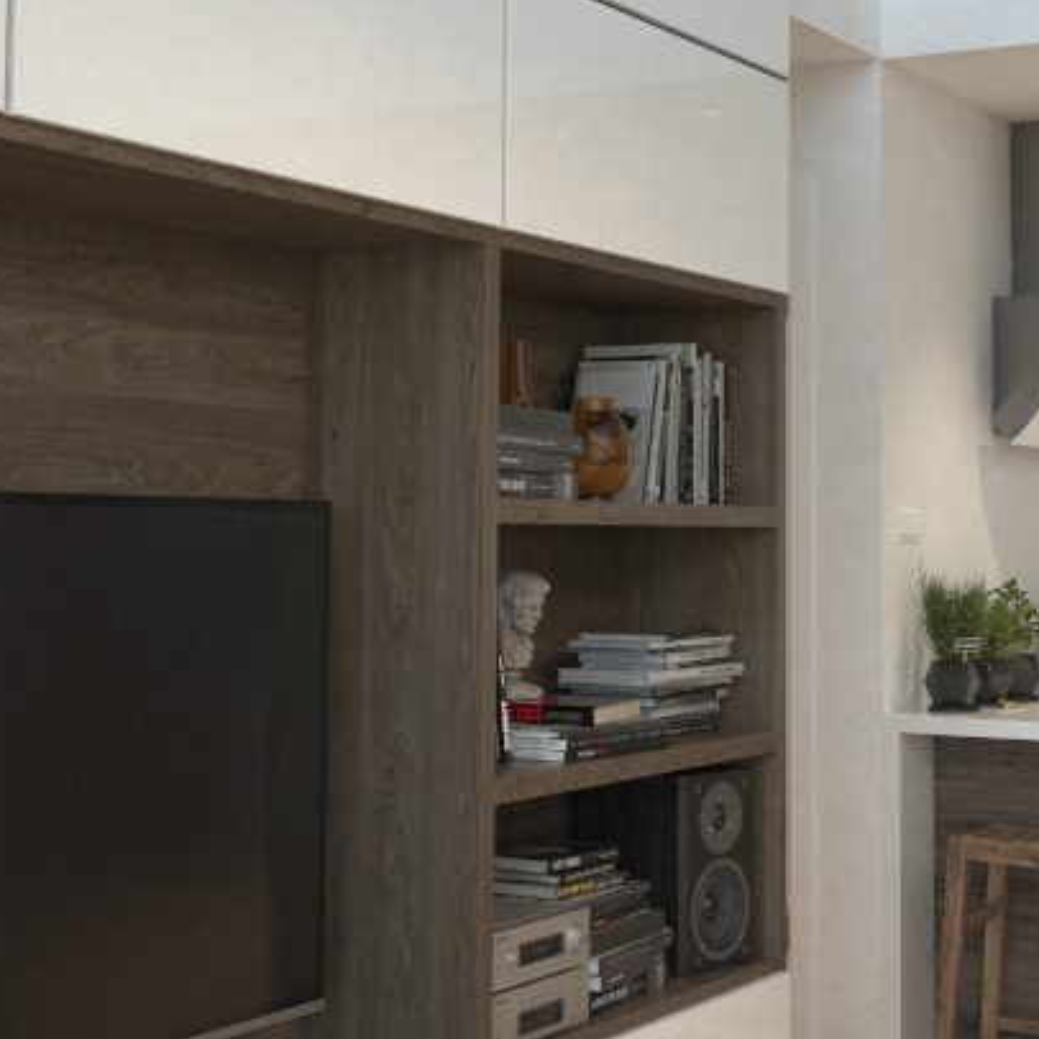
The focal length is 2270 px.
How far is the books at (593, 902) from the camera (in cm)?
366.2
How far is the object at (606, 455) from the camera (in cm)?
373.6
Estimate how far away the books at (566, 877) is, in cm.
366.8
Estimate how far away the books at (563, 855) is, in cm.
367.9
